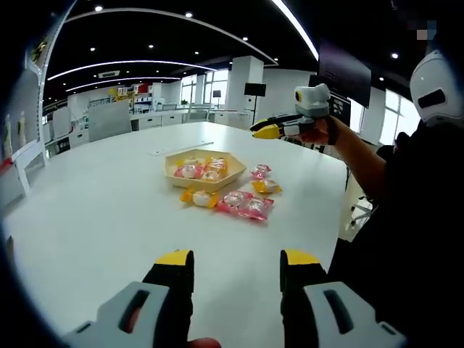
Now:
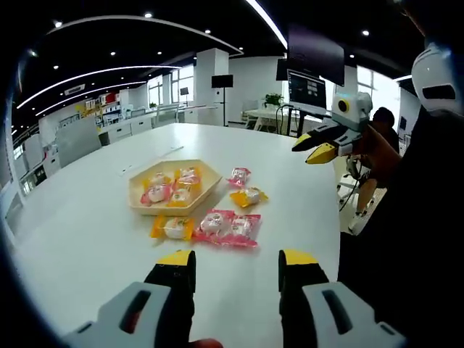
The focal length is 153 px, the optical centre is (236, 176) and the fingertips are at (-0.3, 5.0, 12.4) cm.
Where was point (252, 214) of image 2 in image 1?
[267, 198]
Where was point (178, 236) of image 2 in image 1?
[204, 204]
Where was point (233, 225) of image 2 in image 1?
[251, 201]
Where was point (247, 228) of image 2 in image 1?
[262, 206]
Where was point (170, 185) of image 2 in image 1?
[201, 168]
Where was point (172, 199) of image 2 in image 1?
[203, 177]
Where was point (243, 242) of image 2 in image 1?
[258, 216]
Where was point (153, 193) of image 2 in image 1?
[186, 170]
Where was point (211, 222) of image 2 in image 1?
[233, 198]
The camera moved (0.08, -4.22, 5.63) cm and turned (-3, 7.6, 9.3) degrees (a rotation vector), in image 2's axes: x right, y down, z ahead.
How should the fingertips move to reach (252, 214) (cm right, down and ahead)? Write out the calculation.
Match in image 1: (267, 198)
Lens distortion: small
Corrected for the turn = (267, 198) rotated by (3, -7.6, -9.3) degrees = (249, 186)
Disparity in y = 186 - 214 = -28 px
Pixels from centre = 186 - 176 = 10 px
Depth = (focal length * move down - pixels from centre * move ahead) / disparity = (153 * (-4.22) - 10 * 5.63) / (-28) = (-645.66 - 56.3) / (-28) = -701.96 / (-28) = 25.1 cm
Right of the camera ≈ 2.6 cm
Down from the camera ≈ 6.4 cm
Offset = (right, down, depth) - fingertips = (2.6, 6.4, 25.1) - (-0.3, 5.0, 12.4) = (2.9, 1.4, 12.7) cm
Is that point where the fingertips would close? no
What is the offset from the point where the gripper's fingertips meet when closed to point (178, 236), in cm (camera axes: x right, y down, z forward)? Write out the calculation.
Match in image 1: (204, 204)
Lens distortion: too large to triangulate
Depth by eye ≈ 20.3 cm
Right of the camera ≈ -8.6 cm
Down from the camera ≈ 8.9 cm
Offset = (right, down, depth) - fingertips = (-8.6, 8.9, 20.3) - (-0.3, 5.0, 12.4) = (-8.3, 3.9, 7.9) cm
Is that point where the fingertips would close? no
